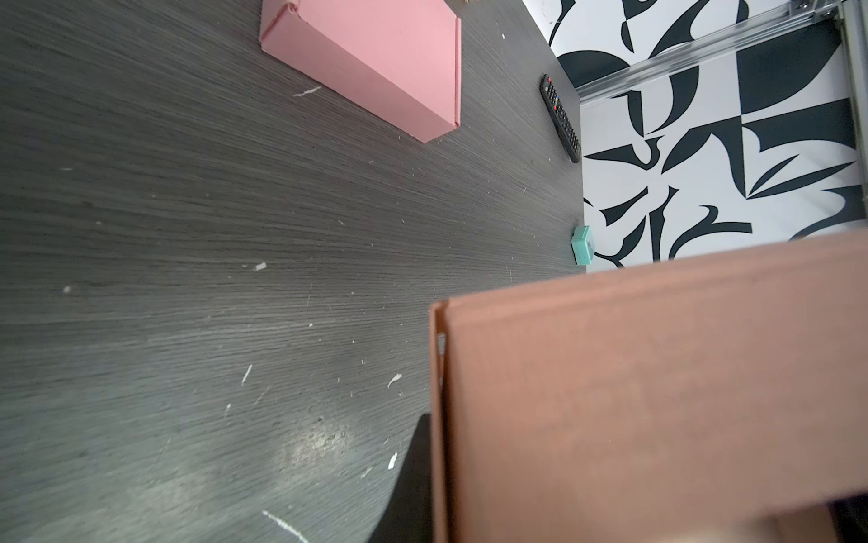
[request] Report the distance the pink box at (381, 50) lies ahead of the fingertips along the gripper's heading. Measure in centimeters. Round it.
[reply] Moving straight along its axis, the tool tip reaches the level of the pink box at (381, 50) after 19 centimeters.
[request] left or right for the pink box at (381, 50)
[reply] The lateral correction needed for the pink box at (381, 50) is to the left.
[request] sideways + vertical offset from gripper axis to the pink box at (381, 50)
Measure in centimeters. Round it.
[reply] To line the gripper up with the pink box at (381, 50) in its own frame, it should move 4 centimeters to the left and 11 centimeters up.
